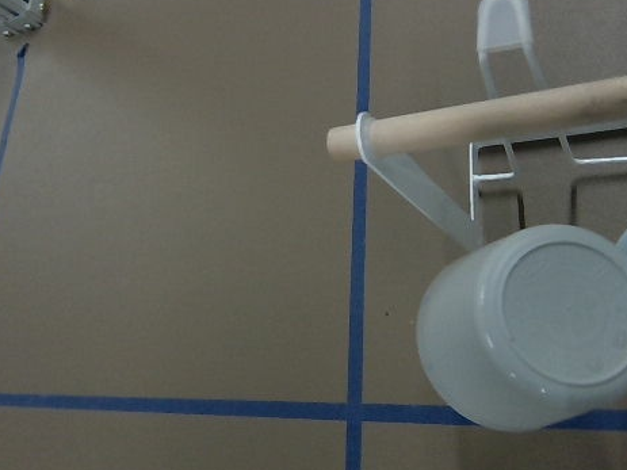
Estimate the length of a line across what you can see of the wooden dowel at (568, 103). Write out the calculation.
Physical size: about 1.3 cm
Endpoints: (566, 87), (572, 127)
Size in pixels = sqrt((572 - 566)^2 + (127 - 87)^2) = 40 px
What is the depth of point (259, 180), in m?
0.465
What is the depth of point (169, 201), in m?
0.498
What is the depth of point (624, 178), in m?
0.343
